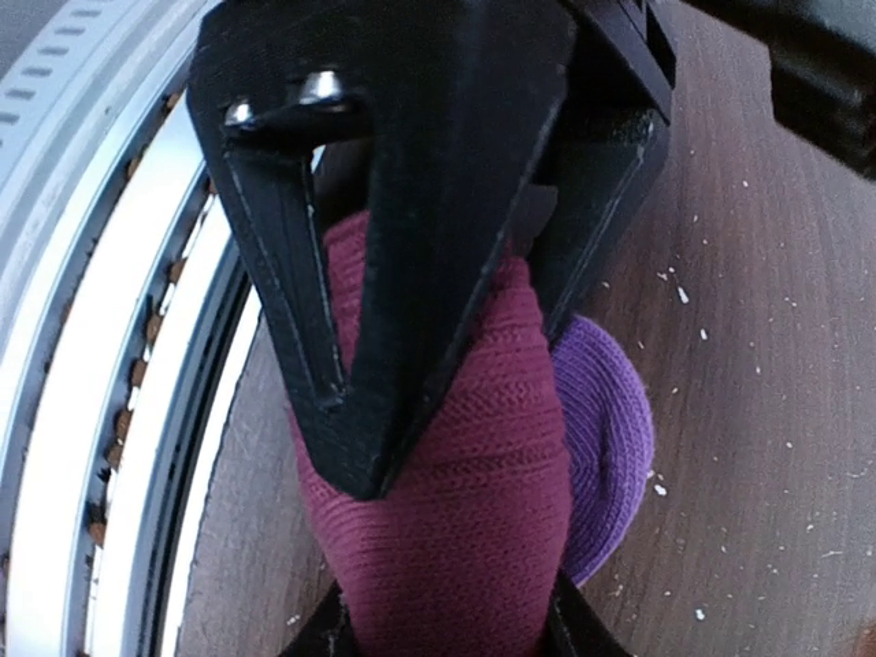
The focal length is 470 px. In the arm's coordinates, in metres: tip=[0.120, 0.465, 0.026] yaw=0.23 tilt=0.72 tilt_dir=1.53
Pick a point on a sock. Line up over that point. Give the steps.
Sock: at (445, 567)
Going straight down, the gripper lands at: (451, 575)
Gap right in the picture ≈ -0.008 m
Gap up in the picture ≈ 0.010 m
Picture right, in the arm's axes = (cos(yaw), sin(yaw)) = (cos(0.23), sin(0.23)) = (0.974, 0.228)
Picture up, in the arm's axes = (-sin(yaw), cos(yaw)) = (-0.228, 0.974)
Move = gap right · picture right + gap up · picture up = -0.008 · (0.974, 0.228) + 0.010 · (-0.228, 0.974) = (-0.010, 0.008) m
New position = tip + move = (0.120, 0.465) + (-0.010, 0.008) = (0.110, 0.473) m
Length of the move = √((-0.010)² + 0.008²) = 0.013 m
Lined up already (within 0.02 m)? 0.013 < 0.02, so yes
